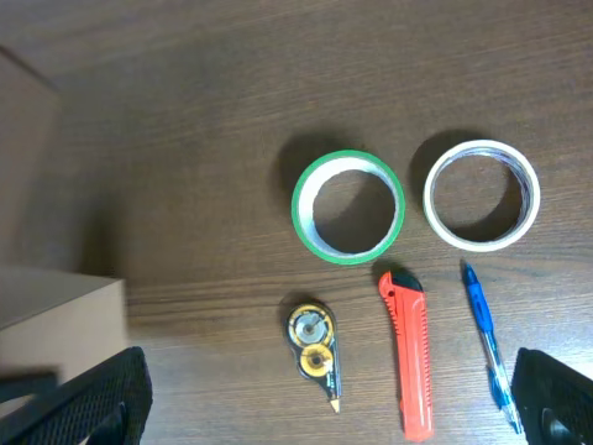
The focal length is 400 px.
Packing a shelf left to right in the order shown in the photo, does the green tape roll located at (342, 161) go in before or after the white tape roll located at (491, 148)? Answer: before
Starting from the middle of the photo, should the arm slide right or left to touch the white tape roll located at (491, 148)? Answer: right
